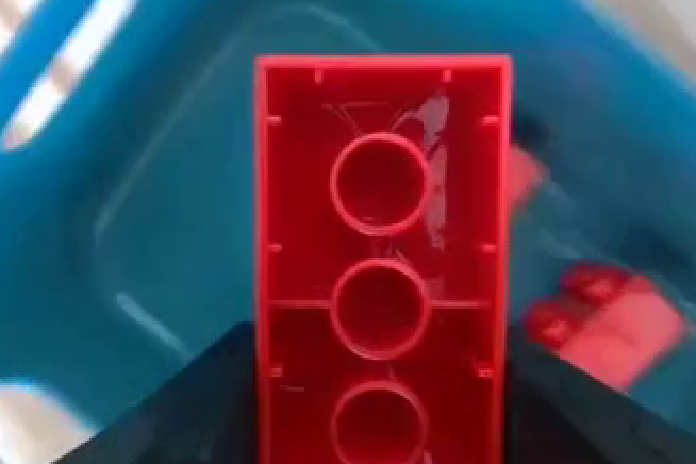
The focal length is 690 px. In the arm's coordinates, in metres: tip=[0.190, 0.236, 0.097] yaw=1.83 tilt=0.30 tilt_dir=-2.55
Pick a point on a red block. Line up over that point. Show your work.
Red block: pixel (369, 422)
Spot straight below the gripper: (363, 354)
Offset right in the picture ≈ 0.001 m
Offset up in the picture ≈ -0.005 m
Picture right, in the arm's axes = (cos(yaw), sin(yaw)) = (cos(1.83), sin(1.83)) = (-0.256, 0.967)
Picture up, in the arm's axes = (-sin(yaw), cos(yaw)) = (-0.967, -0.256)
Move = offset right × picture right + offset up × picture up = 0.001 × (-0.256, 0.967) + (-0.005) × (-0.967, -0.256) = (0.005, 0.002) m
New position = tip + move = (0.190, 0.236) + (0.005, 0.002) = (0.195, 0.238) m
Distance to move = √(0.005² + 0.002²) = 0.005 m
Already lined up (within 0.02 m)? 0.005 < 0.02, so yes
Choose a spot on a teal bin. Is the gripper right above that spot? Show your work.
Teal bin: pixel (71, 262)
Spot straight below the gripper: (363, 354)
Offset right in the picture ≈ -0.087 m
Offset up in the picture ≈ 0.003 m
Picture right, in the arm's axes = (cos(yaw), sin(yaw)) = (cos(1.83), sin(1.83)) = (-0.256, 0.967)
Picture up, in the arm's axes = (-sin(yaw), cos(yaw)) = (-0.967, -0.256)
Move = offset right × picture right + offset up × picture up = -0.087 × (-0.256, 0.967) + 0.003 × (-0.967, -0.256) = (0.019, -0.085) m
New position = tip + move = (0.190, 0.236) + (0.019, -0.085) = (0.209, 0.151) m
Distance to move = √(0.019² + (-0.085)²) = 0.087 m
Lined up (within 0.02 m)? 0.087 ≥ 0.02, so no
